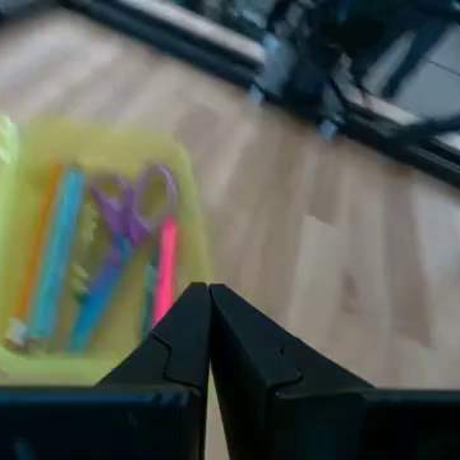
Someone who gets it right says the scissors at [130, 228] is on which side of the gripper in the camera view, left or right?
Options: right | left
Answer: left
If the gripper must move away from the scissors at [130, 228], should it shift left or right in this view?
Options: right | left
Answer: right
